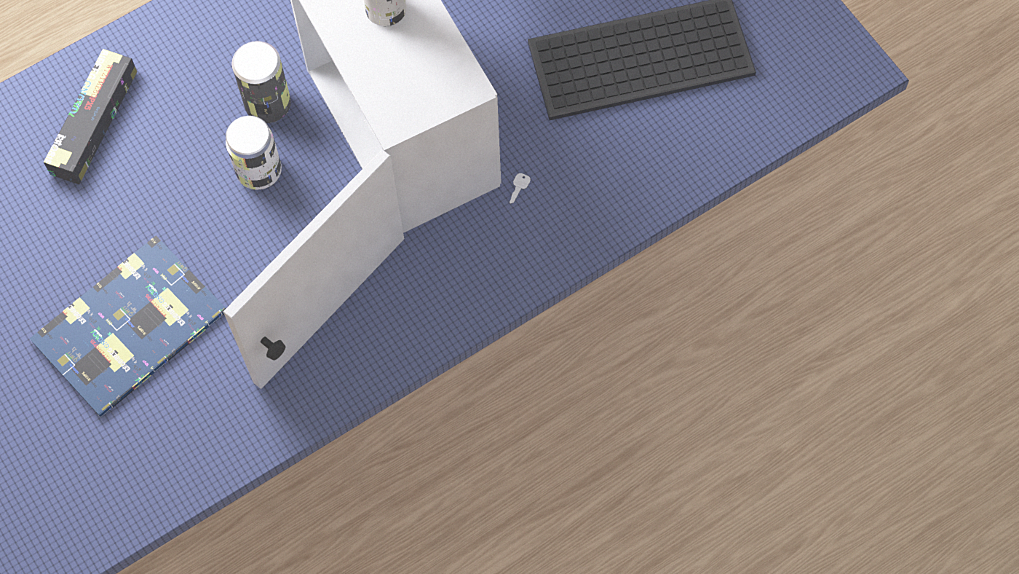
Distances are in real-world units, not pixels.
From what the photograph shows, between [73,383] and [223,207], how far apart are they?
1.042ft

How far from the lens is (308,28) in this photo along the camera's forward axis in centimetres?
249.9

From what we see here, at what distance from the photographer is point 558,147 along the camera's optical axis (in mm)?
2549

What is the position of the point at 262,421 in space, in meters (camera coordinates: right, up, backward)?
(-0.325, -0.177, -2.399)

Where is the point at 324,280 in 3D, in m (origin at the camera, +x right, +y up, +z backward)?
(-0.239, 0.009, -2.349)

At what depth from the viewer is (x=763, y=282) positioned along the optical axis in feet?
10.502

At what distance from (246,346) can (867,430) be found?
1253 mm

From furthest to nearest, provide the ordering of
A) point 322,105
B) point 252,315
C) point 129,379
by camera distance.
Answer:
point 322,105, point 129,379, point 252,315

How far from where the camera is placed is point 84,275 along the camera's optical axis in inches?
97.81

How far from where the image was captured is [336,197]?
2.243 m

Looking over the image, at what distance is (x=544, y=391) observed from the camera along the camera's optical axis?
10.263 ft

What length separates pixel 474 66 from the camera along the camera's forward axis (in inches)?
91.01

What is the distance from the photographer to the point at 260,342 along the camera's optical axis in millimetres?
2305

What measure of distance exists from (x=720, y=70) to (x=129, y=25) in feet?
2.797

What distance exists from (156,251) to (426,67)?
473 millimetres

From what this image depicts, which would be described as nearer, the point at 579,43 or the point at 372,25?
the point at 372,25

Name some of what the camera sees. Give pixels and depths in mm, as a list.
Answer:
- book (128, 325): 2442 mm
- jar (253, 152): 2433 mm

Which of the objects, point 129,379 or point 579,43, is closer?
point 129,379
